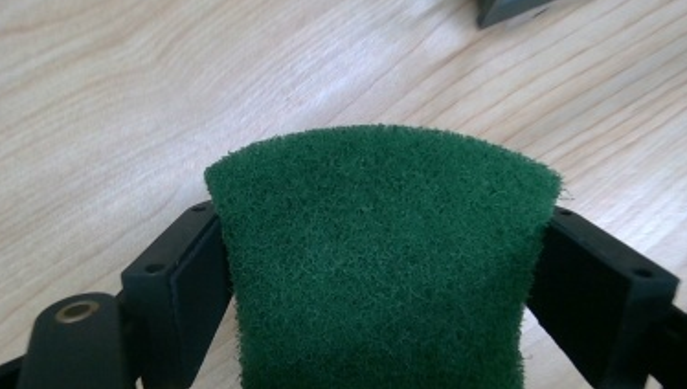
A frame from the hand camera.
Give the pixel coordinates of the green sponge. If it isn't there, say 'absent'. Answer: (379, 274)
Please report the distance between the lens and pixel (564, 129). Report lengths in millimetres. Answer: 154 millimeters
